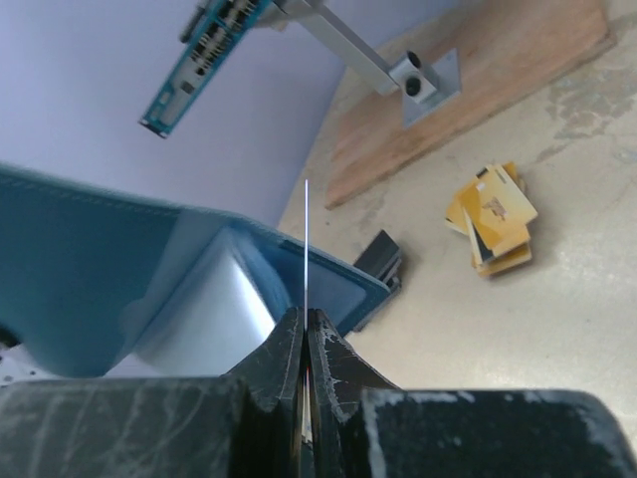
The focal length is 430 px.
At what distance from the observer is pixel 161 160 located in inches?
31.48

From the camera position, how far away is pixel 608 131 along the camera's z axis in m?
0.396

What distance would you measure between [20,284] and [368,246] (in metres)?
0.442

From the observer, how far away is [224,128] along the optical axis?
0.862 meters

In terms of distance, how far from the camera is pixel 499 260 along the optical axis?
409 mm

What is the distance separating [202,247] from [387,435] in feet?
0.451

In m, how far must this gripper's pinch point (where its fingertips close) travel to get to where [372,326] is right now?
0.397

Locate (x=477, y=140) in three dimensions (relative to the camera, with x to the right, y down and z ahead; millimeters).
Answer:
(192, -119, 527)

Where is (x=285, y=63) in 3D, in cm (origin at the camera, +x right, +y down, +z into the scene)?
(-7.2, -37.5, 92.5)

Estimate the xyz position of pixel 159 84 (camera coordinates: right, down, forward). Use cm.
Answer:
(-29.3, -28.5, 79.2)

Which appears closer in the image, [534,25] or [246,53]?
[534,25]

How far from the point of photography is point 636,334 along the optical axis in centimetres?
30.9

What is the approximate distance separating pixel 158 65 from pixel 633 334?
2.649 feet

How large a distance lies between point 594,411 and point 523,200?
40.9 centimetres

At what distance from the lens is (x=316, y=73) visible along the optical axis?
3.166 feet

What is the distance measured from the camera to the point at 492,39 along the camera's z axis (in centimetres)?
57.1

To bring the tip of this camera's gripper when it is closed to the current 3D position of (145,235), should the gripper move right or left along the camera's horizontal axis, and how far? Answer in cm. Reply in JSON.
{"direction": "left", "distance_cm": 5.5}

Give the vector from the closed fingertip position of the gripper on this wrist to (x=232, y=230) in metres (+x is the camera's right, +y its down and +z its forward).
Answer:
(-0.028, -0.031, 0.010)

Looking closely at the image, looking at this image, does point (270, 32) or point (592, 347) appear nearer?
point (592, 347)

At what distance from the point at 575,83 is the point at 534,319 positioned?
10.04 inches

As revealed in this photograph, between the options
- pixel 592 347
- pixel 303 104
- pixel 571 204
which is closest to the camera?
pixel 592 347

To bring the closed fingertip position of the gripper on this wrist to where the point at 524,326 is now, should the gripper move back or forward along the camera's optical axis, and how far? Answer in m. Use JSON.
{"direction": "forward", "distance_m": 0.231}

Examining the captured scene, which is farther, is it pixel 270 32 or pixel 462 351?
pixel 270 32

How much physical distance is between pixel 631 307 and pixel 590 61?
269 millimetres

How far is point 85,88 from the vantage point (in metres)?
0.728

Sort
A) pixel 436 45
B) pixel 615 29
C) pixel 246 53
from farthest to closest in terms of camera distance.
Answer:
pixel 246 53 > pixel 436 45 > pixel 615 29

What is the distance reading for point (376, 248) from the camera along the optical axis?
0.539 m
